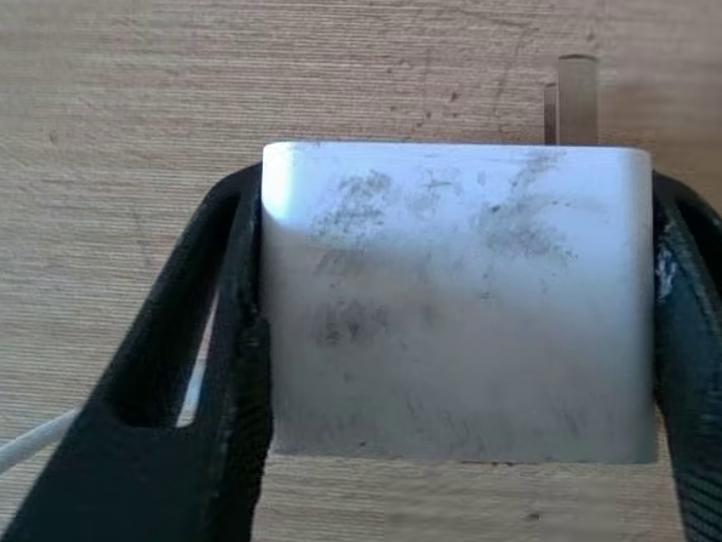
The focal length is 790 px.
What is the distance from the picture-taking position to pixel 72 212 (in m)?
0.154

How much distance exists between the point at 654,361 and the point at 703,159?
0.053 m

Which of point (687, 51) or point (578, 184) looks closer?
point (578, 184)

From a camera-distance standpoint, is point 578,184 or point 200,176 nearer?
point 578,184

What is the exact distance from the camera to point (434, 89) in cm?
14.9

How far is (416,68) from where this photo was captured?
0.492ft

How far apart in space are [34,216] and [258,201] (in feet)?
0.205

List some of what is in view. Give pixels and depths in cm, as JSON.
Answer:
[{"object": "adapter", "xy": [457, 303], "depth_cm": 10.9}]

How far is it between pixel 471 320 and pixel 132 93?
3.43 inches

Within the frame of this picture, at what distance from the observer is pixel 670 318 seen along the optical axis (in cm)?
10.6

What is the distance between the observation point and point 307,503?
14.1 cm

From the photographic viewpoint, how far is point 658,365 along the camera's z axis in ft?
0.364

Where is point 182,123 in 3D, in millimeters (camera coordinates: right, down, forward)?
(-35, -29, 153)

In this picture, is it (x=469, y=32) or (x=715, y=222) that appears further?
(x=469, y=32)

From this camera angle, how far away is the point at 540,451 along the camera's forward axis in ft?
0.363

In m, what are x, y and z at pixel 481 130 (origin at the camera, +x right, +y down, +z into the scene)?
(0.023, -0.027, 0.147)

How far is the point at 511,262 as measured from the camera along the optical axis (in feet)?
0.355

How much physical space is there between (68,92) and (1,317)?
0.150 ft
